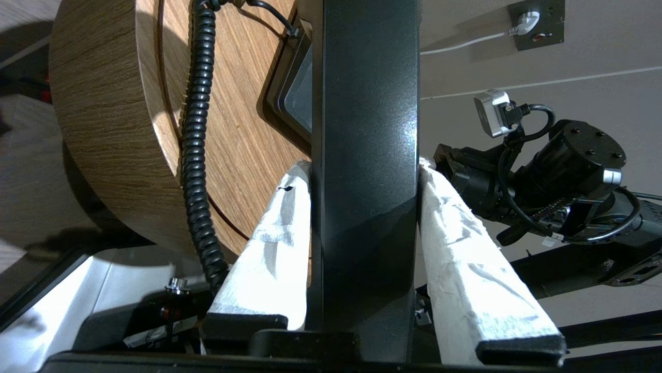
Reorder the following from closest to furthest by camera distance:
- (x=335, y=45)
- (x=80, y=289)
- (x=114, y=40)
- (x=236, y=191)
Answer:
(x=335, y=45) < (x=114, y=40) < (x=236, y=191) < (x=80, y=289)

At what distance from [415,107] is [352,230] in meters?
0.049

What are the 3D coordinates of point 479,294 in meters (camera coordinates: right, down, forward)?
(0.034, 0.024, 0.080)

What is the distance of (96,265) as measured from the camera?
43.4 cm

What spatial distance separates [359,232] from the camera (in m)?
0.122

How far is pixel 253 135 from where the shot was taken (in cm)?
29.4

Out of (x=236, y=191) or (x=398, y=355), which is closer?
(x=398, y=355)

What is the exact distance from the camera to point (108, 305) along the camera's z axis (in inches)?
17.61

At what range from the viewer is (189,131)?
0.227 metres

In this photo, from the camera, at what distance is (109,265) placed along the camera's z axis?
1.470 feet

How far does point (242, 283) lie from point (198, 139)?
0.561ft

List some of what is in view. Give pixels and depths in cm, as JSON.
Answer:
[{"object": "handset", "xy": [365, 103], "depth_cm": 11.9}]

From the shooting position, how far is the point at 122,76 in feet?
0.704

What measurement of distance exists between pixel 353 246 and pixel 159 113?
0.542ft

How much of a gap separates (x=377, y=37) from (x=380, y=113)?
26mm

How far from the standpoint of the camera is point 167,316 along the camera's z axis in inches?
19.79

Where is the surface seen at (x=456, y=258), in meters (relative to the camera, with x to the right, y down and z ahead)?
(0.032, 0.018, 0.089)

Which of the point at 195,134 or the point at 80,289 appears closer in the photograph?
the point at 195,134
